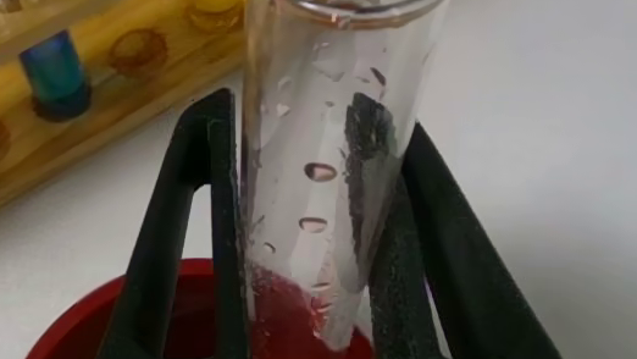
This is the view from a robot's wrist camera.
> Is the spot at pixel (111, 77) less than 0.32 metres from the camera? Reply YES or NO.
YES.
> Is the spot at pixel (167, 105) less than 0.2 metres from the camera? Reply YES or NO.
NO.
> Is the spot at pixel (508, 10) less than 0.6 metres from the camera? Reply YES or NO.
YES.
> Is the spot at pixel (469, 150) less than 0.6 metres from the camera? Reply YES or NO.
YES.
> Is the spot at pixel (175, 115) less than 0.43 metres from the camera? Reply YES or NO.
YES.
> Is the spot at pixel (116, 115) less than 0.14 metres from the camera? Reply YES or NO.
NO.
